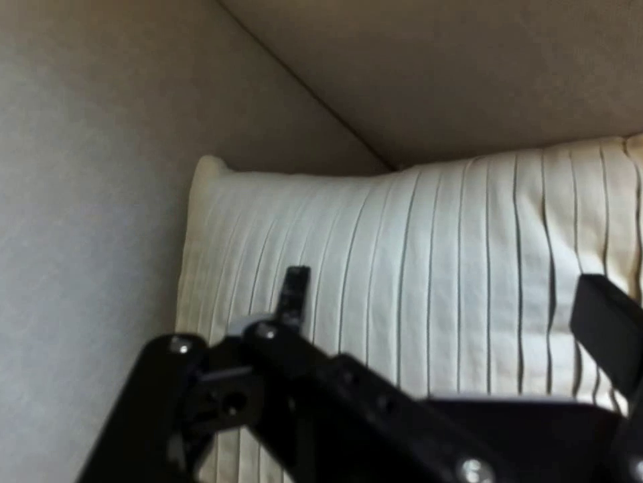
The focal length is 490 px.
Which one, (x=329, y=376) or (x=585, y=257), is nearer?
(x=329, y=376)

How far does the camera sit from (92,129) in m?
0.351

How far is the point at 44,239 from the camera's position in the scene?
32.7cm

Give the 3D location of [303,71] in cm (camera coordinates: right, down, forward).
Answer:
(-1.4, -13.2, 38.4)

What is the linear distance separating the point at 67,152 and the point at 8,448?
19.1cm

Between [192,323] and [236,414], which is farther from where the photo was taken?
[192,323]

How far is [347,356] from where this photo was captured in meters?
0.100

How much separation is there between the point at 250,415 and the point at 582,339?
105mm

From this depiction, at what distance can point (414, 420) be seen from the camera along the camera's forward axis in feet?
0.257

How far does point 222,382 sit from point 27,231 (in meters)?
0.272

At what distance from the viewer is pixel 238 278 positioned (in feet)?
0.865

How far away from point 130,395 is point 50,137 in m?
0.303

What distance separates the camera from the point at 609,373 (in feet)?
0.440

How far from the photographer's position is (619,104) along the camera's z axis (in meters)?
0.233

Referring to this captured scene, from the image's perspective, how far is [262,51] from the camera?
15.89 inches

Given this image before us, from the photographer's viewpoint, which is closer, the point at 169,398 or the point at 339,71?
the point at 169,398

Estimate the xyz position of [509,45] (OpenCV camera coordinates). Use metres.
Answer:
(0.096, -0.100, 0.247)
